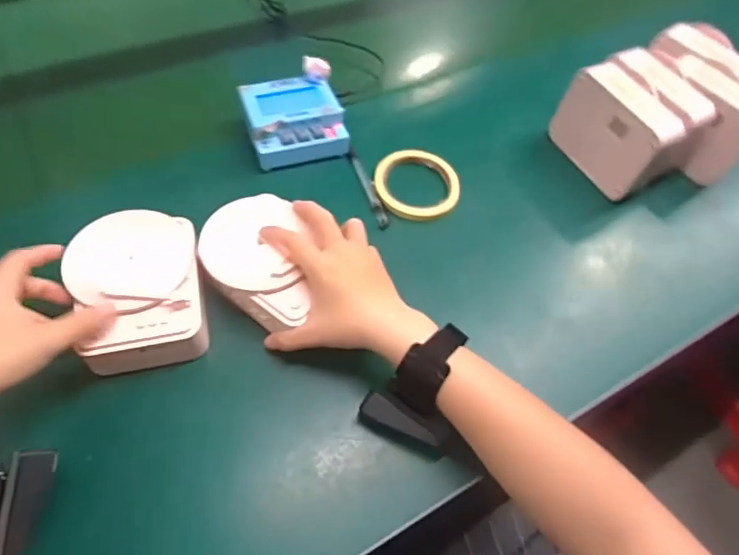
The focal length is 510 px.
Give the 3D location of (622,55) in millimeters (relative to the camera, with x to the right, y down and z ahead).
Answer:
(288, -252, 576)

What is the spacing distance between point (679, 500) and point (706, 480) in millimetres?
102

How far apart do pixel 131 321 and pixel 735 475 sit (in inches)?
53.52

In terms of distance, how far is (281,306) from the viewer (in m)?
0.426

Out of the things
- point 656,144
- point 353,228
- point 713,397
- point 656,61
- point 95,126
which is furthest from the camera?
point 713,397

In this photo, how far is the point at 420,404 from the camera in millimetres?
389

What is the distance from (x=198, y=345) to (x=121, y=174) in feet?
0.953

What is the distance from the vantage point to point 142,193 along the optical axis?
1.968ft

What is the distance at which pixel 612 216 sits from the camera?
58.6cm

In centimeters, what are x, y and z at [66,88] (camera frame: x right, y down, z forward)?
(-39.0, -24.3, 65.1)

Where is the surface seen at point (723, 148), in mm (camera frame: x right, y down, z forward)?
(392, -143, 561)

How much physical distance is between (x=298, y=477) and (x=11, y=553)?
0.228 metres

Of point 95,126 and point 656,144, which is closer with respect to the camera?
point 656,144

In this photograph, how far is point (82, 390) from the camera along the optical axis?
42.7cm

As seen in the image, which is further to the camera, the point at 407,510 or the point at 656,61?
the point at 656,61

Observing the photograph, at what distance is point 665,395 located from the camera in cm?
126.8

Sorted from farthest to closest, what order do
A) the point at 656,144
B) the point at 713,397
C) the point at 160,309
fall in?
the point at 713,397
the point at 656,144
the point at 160,309

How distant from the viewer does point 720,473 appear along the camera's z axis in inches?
47.36

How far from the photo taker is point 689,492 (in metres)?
1.280

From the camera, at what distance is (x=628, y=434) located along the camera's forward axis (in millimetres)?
1322

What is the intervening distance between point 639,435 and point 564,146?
1026 millimetres

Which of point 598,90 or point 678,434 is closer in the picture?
point 598,90

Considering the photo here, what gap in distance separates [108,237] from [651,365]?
0.506 meters
